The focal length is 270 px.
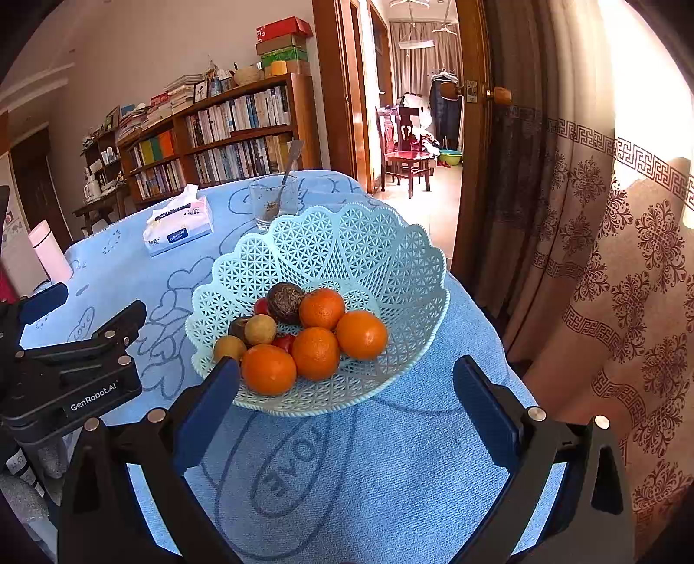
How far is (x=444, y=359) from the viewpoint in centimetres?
17.8

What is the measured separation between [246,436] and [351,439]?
76 mm

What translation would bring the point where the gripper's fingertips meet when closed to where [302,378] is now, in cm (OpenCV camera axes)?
(-3.1, 3.3, 5.9)

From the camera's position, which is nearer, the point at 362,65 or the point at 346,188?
the point at 346,188

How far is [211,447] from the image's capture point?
0.152 m

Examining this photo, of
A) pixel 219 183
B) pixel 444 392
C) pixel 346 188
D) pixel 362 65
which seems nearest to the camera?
pixel 444 392

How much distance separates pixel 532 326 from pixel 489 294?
0.322 m

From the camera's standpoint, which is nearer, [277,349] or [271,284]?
[277,349]

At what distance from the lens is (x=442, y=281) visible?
180 mm

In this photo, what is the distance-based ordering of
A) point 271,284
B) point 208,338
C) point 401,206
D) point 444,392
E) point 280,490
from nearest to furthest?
point 280,490 < point 444,392 < point 208,338 < point 271,284 < point 401,206

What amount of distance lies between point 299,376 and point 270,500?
9.6 cm

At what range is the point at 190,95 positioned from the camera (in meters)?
1.041

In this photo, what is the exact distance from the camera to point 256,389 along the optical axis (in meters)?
0.157

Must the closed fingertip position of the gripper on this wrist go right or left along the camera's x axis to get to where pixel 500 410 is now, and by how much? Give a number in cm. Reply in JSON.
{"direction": "right", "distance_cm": 5.0}

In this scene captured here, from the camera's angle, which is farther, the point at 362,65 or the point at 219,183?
the point at 362,65

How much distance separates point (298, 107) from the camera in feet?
3.294

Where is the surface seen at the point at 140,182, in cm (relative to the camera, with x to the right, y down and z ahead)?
(-162.6, -81.3, 156.7)

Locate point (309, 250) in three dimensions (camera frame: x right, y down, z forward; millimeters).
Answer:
(-36, -36, 285)

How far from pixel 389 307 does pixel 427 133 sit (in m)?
3.413

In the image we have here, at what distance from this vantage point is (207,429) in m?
0.075

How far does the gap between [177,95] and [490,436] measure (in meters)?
1.784

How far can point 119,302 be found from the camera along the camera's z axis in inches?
11.38

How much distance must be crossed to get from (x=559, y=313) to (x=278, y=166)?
4.551 ft

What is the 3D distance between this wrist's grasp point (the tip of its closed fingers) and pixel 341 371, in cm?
7.0

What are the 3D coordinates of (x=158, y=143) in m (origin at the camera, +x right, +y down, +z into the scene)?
(-1.299, -0.991, 1.348)

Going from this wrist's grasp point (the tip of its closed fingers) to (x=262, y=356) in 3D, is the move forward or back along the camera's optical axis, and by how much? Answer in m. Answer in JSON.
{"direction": "forward", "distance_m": 0.035}

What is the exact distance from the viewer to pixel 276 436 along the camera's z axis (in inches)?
6.36
